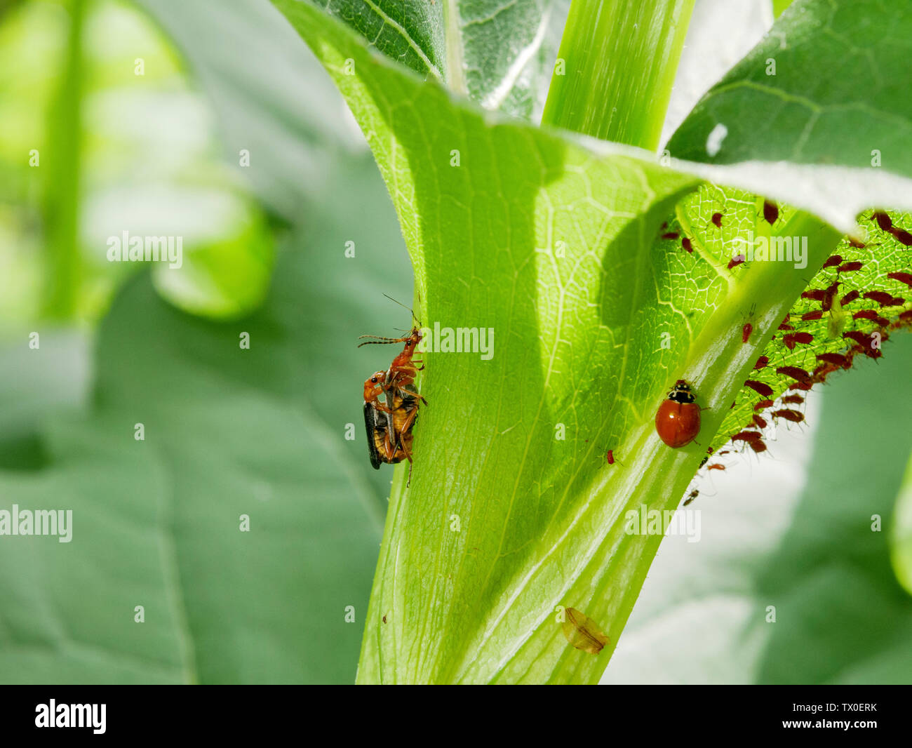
quick q: the red ladybug near (x=678, y=416) under 36 millimetres from the cam? Answer in JSON.
=> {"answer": false}
Find the distance between the mating soldier beetle pair near (x=395, y=402) and the camera. Report lengths in mm. Answer in JSON.
=> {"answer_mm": 98}
The spot at pixel (x=882, y=71) is how far from the camera? Report lengths in mm. Answer in JSON.
=> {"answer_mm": 75}
Please tell me the depth of the spot at pixel (x=784, y=360) as seen from the camera. Report lengths in mm. Answer in JSON.
=> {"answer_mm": 92}
